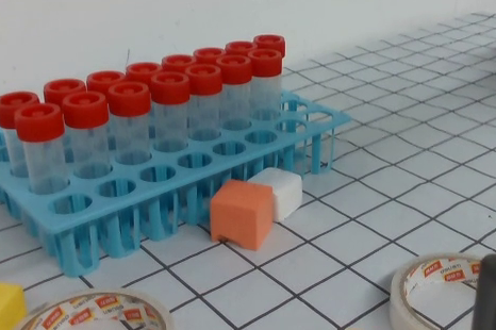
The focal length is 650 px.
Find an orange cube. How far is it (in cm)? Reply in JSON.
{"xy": [243, 204], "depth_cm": 47.0}
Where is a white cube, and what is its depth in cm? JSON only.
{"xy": [287, 188], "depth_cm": 51.0}
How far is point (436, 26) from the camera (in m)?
1.11
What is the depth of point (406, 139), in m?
0.66
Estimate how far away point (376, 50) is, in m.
0.97
